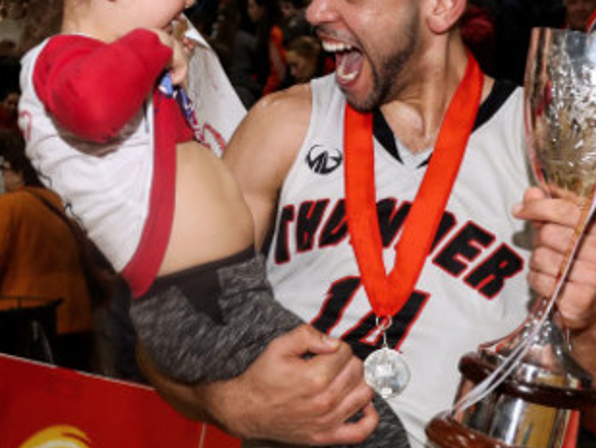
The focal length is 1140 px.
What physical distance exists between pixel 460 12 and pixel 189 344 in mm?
650

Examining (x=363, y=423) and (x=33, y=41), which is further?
(x=33, y=41)

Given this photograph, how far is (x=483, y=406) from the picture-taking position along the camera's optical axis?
1335 mm

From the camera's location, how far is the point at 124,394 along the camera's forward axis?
328 centimetres

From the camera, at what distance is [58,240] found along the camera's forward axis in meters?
5.59

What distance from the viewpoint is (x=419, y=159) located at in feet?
5.43

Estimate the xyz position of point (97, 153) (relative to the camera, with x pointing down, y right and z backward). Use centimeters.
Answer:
(-9, -25, -148)

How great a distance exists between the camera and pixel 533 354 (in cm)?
137

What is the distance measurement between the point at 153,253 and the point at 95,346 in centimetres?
462

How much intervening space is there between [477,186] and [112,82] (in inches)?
20.9

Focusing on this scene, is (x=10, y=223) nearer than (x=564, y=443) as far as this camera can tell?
No

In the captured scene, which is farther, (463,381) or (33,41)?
(33,41)

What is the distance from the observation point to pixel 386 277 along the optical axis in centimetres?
153

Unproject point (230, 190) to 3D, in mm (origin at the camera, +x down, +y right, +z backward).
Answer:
(-45, -90, -1546)

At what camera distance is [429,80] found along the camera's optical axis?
1.71 metres

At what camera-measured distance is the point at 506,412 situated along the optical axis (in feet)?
4.34

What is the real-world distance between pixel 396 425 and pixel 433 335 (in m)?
0.14

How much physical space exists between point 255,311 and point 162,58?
1.12 ft

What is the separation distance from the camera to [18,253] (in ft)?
18.1

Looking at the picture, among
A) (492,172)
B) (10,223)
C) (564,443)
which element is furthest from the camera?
(10,223)

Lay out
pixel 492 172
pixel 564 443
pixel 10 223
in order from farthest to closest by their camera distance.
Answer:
pixel 10 223 > pixel 492 172 > pixel 564 443

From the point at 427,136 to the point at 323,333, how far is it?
0.34 meters

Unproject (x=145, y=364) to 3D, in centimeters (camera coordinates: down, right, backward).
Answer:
(21, -23, -174)
